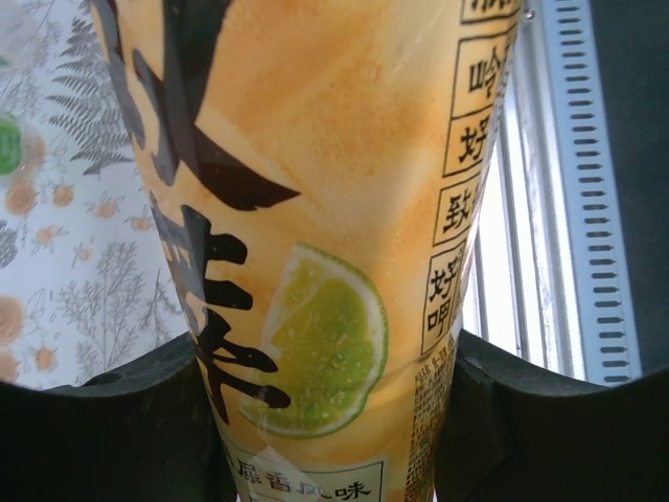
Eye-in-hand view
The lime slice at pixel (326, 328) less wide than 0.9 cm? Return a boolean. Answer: false
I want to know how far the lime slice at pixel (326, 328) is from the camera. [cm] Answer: 6.5 cm
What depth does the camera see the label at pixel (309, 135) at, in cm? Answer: 5.1 cm
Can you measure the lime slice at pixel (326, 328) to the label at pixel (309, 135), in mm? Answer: 30 mm
